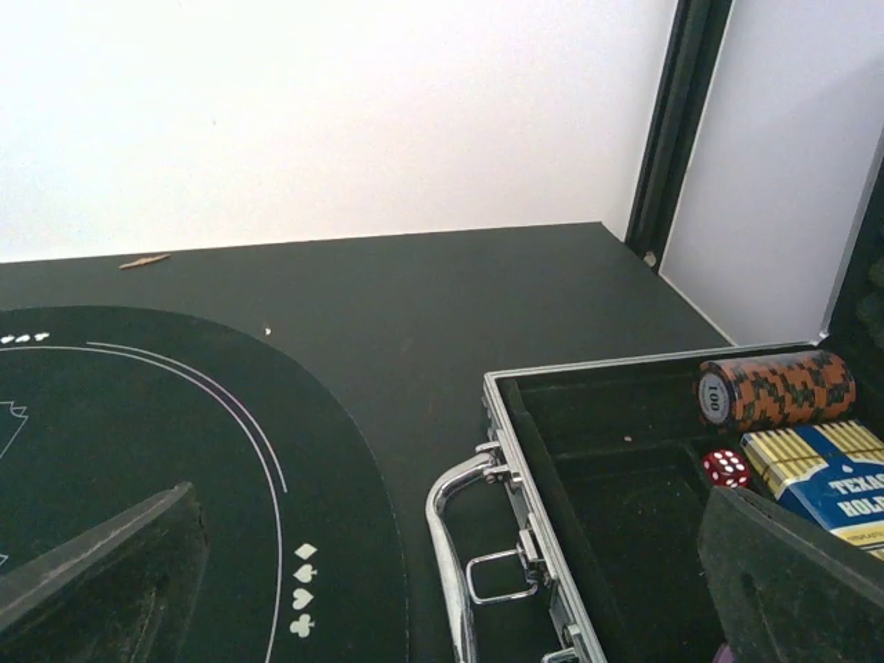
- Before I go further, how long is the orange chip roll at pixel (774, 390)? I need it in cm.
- 8.0cm.
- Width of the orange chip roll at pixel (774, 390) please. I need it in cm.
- 4.0cm.
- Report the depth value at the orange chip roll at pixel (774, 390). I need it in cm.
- 27.8cm.
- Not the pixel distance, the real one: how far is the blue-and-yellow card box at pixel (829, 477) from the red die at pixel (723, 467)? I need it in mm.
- 45mm.
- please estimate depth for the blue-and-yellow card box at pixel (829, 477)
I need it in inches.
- 9.7in.
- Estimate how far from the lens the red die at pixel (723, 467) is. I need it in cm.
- 25.8cm.
